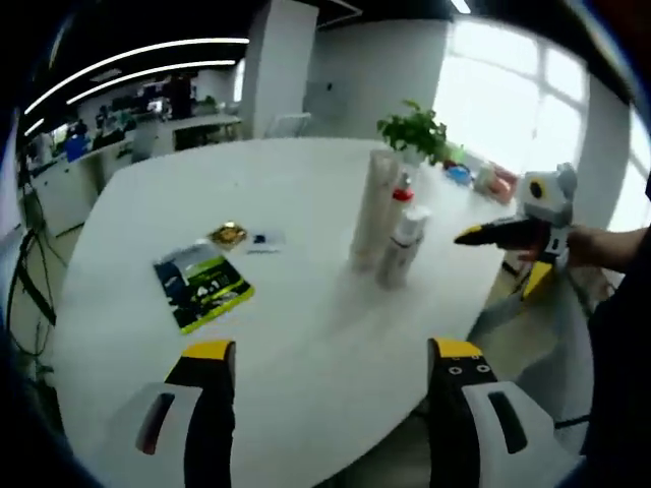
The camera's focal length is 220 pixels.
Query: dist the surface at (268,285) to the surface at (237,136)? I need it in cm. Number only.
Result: 297.3
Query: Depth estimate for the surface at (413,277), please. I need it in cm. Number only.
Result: 35.5
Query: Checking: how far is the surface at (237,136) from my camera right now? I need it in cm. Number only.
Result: 254.0
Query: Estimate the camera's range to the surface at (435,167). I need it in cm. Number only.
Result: 122.5
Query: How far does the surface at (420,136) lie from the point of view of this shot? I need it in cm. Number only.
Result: 84.5
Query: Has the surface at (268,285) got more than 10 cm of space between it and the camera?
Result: Yes
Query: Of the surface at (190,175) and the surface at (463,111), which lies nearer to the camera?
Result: surface at (190,175)
